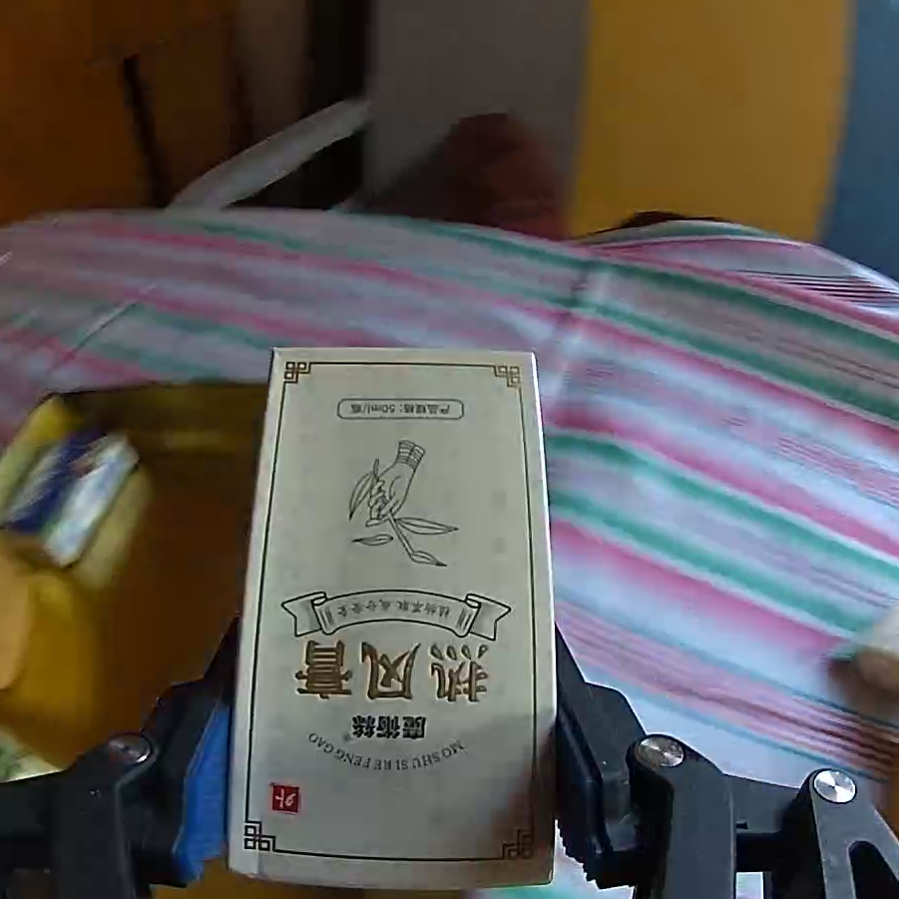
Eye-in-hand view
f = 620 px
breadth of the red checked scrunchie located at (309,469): red checked scrunchie not visible
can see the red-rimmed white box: no
